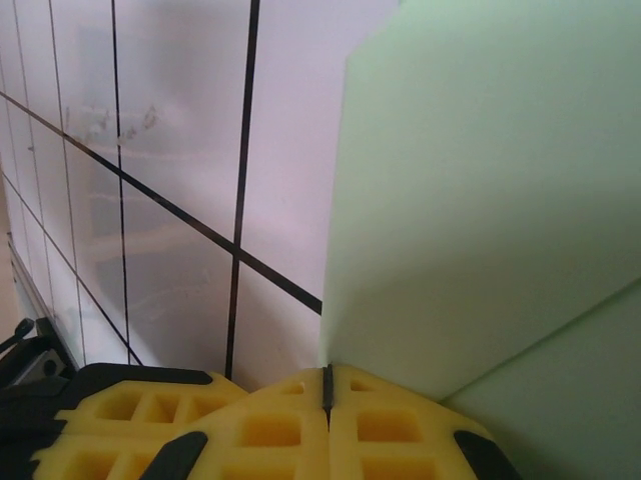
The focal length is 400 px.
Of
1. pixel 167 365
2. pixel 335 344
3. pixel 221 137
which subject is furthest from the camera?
pixel 167 365

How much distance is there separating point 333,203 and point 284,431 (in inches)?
1.86

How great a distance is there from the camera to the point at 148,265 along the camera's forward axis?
17.9cm

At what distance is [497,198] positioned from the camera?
62mm

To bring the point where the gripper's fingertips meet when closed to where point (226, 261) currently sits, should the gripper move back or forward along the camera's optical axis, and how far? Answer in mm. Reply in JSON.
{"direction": "forward", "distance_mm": 35}

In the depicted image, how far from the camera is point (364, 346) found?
87 mm

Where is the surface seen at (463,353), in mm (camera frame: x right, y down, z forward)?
(26, 20, 71)

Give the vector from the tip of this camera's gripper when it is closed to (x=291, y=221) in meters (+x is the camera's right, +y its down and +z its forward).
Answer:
(-0.009, -0.040, 0.009)

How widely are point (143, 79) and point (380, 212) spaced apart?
121mm

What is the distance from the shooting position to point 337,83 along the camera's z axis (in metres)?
0.083

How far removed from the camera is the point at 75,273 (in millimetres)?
291

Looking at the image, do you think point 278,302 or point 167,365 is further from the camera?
point 167,365

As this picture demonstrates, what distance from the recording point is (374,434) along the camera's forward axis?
0.237ft

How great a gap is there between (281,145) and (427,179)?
0.141 feet

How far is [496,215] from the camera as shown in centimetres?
6.3

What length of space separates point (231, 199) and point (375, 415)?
0.249 ft

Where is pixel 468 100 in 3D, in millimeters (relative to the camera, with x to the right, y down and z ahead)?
(24, -23, 63)

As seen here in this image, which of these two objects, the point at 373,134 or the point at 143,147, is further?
the point at 143,147

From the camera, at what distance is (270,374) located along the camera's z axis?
0.397 feet

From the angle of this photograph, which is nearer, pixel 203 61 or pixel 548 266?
pixel 548 266

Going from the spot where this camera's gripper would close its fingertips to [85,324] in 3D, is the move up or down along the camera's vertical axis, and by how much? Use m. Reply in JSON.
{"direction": "down", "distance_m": 0.026}

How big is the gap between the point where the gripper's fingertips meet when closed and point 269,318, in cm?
3.1

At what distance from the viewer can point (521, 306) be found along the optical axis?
0.204ft

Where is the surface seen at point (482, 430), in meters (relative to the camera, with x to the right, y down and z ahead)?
(0.026, 0.030, 0.063)

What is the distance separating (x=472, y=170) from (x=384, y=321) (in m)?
0.035

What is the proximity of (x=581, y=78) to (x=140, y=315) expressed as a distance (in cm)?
20.1

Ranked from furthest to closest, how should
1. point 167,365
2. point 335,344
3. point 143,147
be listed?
point 167,365 > point 143,147 > point 335,344
